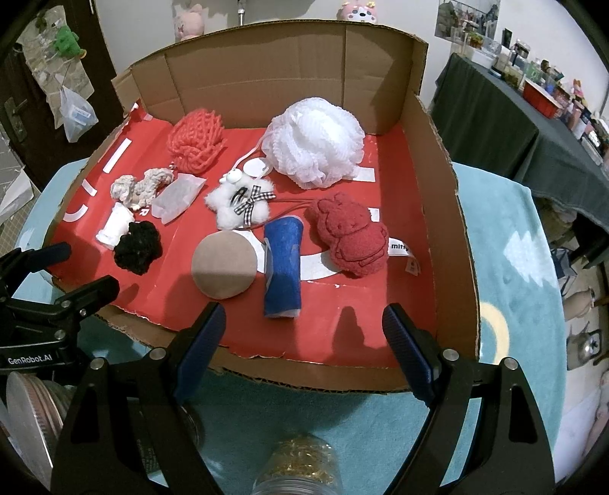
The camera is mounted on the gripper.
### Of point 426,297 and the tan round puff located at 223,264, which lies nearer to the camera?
The closer one is point 426,297.

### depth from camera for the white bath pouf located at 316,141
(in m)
Estimated at 0.174 metres.

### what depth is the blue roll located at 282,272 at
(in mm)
155 millimetres or so.

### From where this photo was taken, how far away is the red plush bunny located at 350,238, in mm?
152 millimetres or so.

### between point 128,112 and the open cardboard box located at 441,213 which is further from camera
Point 128,112 is the more distant one.

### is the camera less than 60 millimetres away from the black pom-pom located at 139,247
no

